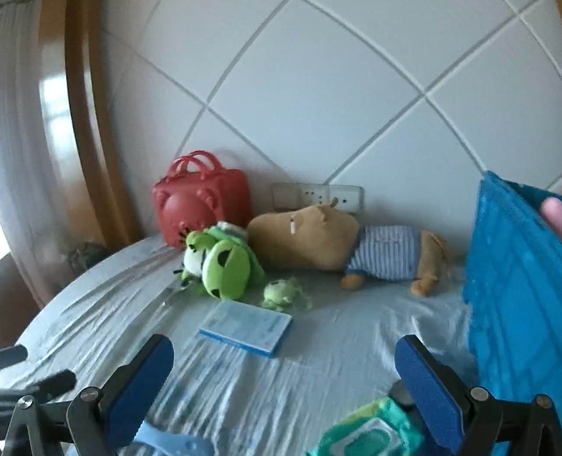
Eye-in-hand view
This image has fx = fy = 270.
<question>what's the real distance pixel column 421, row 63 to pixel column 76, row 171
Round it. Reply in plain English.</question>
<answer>Straight-line distance, pixel column 421, row 63 to pixel column 76, row 171: 117 cm.</answer>
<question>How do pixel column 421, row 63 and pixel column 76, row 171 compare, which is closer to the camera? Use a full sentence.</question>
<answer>Comparing how far pixel column 421, row 63 and pixel column 76, row 171 are from the camera, the nearer is pixel column 421, row 63.</answer>
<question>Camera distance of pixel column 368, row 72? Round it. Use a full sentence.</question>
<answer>The camera is separated from pixel column 368, row 72 by 54 cm.</answer>
